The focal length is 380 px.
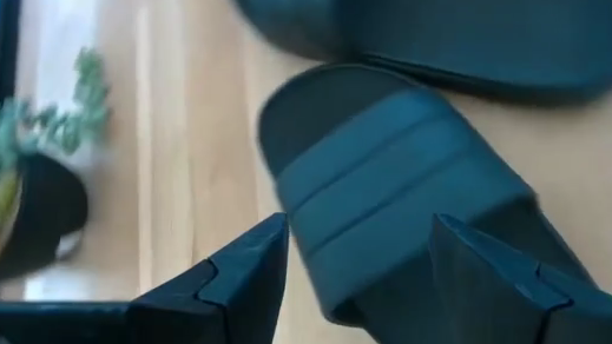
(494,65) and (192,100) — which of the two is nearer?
(494,65)

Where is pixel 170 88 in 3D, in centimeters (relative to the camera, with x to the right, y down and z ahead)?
(-9.8, -6.1, 28.2)

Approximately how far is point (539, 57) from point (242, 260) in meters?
0.172

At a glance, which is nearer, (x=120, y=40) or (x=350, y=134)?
(x=350, y=134)

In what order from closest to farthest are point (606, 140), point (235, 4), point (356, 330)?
point (606, 140) < point (356, 330) < point (235, 4)

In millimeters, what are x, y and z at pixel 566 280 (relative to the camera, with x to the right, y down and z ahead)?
(46, 19, 65)

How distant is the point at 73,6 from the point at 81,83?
0.324 feet

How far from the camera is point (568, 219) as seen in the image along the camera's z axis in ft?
0.538

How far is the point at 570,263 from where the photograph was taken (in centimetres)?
14.4

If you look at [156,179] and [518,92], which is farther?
[156,179]

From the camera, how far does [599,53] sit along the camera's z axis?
163 millimetres

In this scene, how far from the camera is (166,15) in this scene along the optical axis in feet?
0.980

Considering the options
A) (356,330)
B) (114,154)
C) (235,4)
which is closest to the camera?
(356,330)

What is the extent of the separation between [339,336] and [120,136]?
21.4 centimetres

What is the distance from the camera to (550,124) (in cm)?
17.4

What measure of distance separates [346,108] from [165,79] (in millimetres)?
160

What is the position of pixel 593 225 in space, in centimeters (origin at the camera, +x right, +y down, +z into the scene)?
(12.6, 2.4, 16.0)

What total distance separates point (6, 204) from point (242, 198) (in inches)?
5.23

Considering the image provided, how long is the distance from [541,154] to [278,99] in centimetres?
13.3

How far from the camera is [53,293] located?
0.944 ft

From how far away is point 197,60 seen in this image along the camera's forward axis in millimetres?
276

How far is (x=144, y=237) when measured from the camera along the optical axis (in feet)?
0.864

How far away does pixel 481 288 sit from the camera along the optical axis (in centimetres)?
7.6
